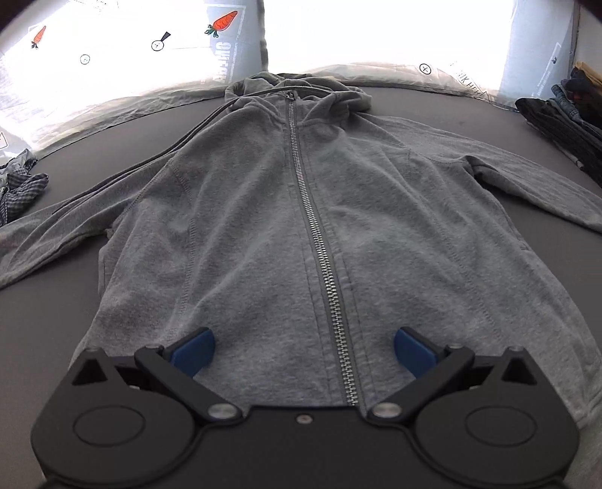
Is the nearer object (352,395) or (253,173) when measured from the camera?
(352,395)

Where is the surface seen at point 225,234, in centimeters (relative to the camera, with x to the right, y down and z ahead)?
(-5.9, -1.9, 19.6)

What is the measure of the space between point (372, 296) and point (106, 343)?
0.526ft

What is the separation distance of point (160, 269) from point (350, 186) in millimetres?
169

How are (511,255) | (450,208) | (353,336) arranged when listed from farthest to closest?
(450,208) → (511,255) → (353,336)

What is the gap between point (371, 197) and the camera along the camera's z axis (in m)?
0.228

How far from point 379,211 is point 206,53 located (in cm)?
49.7

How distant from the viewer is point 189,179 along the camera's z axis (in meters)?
0.227

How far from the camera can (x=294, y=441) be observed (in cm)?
4.7

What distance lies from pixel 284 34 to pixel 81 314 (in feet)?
1.814

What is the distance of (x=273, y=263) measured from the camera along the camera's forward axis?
181 mm

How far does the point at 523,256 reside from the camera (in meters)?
0.177

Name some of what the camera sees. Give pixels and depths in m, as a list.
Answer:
- grey hoodie [263, 225]: 0.209 m

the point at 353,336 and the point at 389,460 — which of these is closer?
the point at 389,460

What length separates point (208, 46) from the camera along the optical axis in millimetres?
409

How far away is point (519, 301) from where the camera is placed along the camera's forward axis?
0.508 ft

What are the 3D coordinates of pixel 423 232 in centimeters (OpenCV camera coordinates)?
(8.9, -2.2, 20.2)

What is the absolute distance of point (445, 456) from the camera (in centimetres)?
3.8
